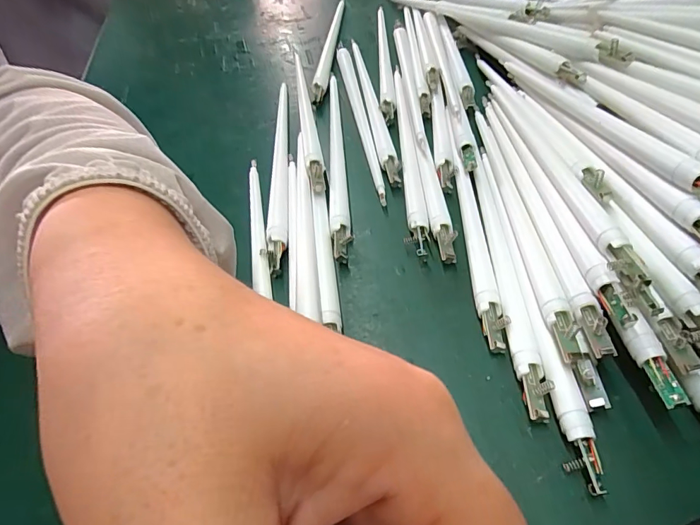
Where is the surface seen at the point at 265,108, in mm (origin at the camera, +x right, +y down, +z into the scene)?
(-63, -118, 351)

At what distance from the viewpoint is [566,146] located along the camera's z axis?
0.765 ft

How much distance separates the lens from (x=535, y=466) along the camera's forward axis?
158mm

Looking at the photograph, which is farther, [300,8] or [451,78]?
[300,8]

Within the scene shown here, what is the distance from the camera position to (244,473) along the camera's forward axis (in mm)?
74

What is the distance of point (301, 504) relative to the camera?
0.080 m

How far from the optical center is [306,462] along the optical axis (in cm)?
7.8

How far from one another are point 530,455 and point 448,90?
0.826ft

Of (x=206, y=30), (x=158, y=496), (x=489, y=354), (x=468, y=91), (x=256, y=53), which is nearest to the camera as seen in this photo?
(x=158, y=496)

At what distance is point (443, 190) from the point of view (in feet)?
0.846

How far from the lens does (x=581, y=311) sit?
178 millimetres

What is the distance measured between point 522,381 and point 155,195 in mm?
151

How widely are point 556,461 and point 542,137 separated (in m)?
0.182

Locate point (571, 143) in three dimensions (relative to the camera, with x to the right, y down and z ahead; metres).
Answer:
(0.121, -0.065, 0.232)

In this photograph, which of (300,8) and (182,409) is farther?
(300,8)

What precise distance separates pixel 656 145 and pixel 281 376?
200 millimetres

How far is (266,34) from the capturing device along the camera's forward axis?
0.448 meters

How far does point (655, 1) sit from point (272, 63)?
0.292m

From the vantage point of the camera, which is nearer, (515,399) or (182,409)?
(182,409)

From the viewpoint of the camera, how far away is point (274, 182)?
29.4 centimetres

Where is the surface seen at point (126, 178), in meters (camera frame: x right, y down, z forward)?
(-0.065, -0.024, 0.136)

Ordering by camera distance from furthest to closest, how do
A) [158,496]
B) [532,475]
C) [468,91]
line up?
[468,91], [532,475], [158,496]
